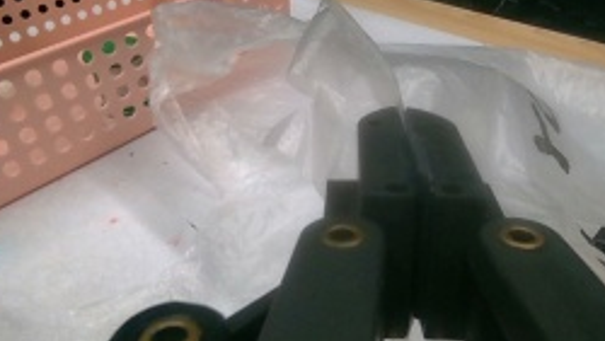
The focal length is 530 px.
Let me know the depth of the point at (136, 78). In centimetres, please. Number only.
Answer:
33.9
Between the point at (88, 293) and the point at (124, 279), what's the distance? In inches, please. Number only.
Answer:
0.7
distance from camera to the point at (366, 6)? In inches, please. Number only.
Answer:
21.4
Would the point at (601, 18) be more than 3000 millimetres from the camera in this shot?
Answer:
No
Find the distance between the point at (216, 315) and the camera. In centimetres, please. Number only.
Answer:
6.4
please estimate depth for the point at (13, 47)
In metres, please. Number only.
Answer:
0.470
